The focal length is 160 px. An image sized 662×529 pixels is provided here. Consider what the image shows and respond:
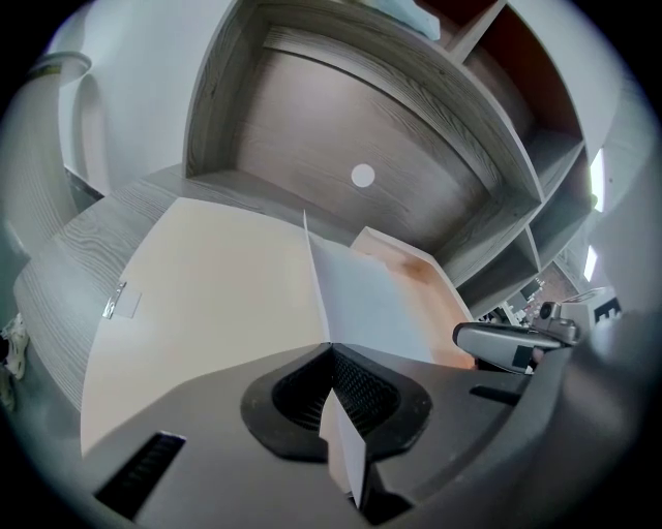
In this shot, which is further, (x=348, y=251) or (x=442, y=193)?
(x=442, y=193)

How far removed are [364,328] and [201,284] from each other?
184 millimetres

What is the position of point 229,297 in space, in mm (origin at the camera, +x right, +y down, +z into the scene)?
(-95, 29, 130)

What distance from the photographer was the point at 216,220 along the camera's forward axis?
0.577 ft

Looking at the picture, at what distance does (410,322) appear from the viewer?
22.5 centimetres

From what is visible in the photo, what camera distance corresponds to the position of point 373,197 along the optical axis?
13.30 inches

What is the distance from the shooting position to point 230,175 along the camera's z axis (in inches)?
10.89

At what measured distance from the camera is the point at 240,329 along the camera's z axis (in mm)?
128

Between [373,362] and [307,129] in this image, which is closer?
[373,362]

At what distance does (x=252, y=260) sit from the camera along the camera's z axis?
0.17 metres

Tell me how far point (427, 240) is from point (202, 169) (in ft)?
1.85

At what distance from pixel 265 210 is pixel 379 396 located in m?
0.29

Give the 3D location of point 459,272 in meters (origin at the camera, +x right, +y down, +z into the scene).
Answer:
(0.313, 0.015, 0.314)

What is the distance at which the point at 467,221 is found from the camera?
1.088 ft

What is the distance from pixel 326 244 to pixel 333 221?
0.371 ft

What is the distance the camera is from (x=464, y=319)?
0.23 meters

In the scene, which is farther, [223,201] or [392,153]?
[392,153]

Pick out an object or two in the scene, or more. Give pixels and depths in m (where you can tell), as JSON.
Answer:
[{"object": "paper", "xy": [367, 301], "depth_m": 0.216}, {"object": "small metal clip", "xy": [109, 308]}]
